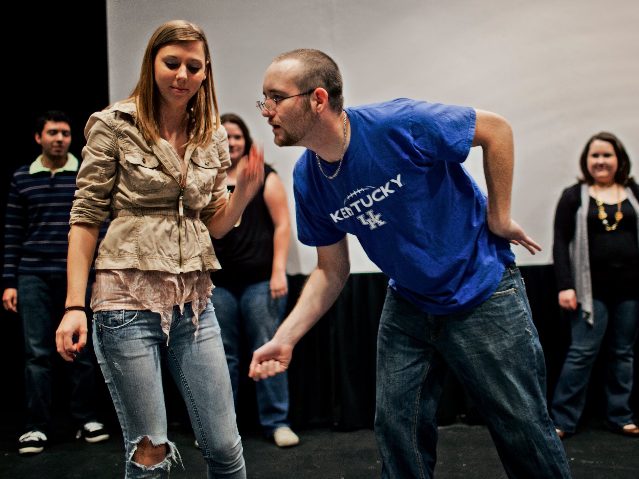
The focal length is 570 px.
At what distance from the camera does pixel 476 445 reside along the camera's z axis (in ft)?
9.61

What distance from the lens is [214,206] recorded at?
171 centimetres

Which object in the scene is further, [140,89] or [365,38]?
[365,38]

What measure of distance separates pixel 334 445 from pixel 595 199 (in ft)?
6.48

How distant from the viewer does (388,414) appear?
1.56 meters

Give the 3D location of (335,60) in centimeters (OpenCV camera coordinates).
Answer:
(10, -106, 337)

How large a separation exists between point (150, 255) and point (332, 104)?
612mm

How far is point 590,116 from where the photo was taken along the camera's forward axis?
11.2ft

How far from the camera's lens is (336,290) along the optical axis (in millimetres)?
1629

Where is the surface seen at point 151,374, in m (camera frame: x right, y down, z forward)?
(-0.43, 0.34, 1.45)

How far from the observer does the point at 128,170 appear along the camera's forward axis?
1460 mm

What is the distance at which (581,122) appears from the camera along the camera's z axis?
342 cm

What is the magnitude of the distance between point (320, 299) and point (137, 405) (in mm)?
552

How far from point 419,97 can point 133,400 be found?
2.55m

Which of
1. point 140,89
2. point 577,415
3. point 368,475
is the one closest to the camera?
point 140,89

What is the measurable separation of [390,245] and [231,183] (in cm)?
178

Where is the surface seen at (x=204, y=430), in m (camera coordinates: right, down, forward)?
(-0.30, 0.50, 1.50)

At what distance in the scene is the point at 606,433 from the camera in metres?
3.07

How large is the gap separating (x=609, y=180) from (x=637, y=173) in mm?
370

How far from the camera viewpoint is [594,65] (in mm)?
3414

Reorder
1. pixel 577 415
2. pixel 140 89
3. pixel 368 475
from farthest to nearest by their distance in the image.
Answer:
pixel 577 415 → pixel 368 475 → pixel 140 89

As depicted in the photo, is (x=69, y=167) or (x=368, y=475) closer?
(x=368, y=475)

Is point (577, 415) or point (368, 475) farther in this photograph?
point (577, 415)
